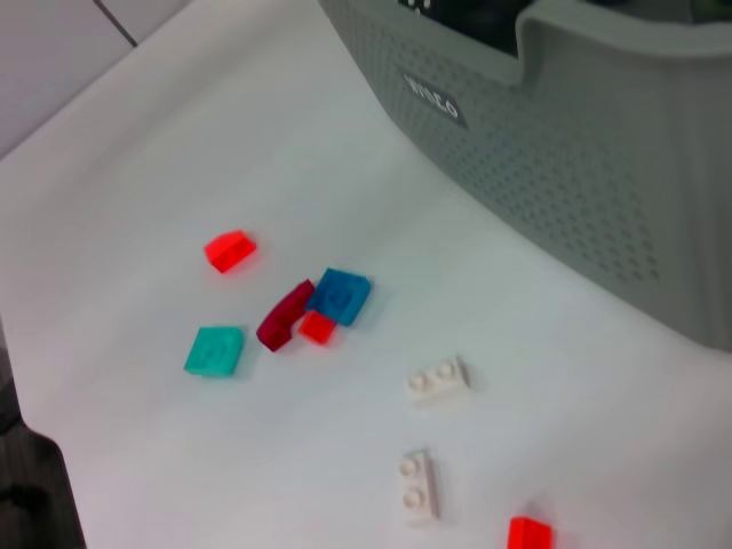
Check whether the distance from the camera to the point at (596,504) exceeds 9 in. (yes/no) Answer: Yes
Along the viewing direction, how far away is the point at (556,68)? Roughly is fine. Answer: Depth: 22 cm.
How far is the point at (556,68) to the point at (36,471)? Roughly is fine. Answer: Best guess: 172 cm.
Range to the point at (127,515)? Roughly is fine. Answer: That's 43 cm.
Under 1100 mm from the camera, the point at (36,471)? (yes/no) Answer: No
